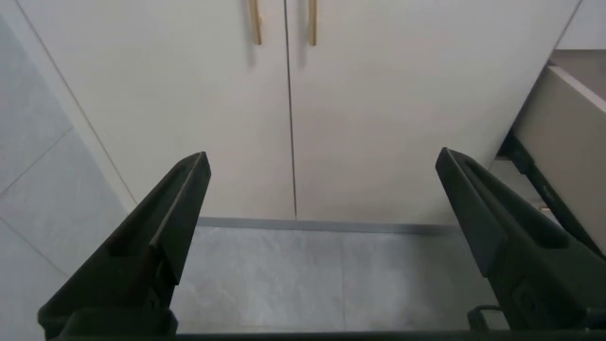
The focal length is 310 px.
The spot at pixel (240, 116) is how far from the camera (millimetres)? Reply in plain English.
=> Its depth is about 549 mm.
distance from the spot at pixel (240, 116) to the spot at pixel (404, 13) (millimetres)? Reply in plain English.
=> Straight line: 308 mm.
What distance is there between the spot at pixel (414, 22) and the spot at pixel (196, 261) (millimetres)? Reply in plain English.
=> Looks like 706 mm.
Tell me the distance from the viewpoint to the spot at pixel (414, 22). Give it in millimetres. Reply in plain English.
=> Roughly 433 mm.
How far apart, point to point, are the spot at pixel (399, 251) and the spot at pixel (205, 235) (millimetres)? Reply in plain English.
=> Close to 515 mm.
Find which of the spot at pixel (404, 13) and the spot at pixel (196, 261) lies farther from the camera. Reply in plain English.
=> The spot at pixel (196, 261) lies farther out.
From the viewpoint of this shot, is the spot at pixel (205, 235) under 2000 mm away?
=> yep
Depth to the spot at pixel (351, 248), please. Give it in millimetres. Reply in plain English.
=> 798 mm, roughly.
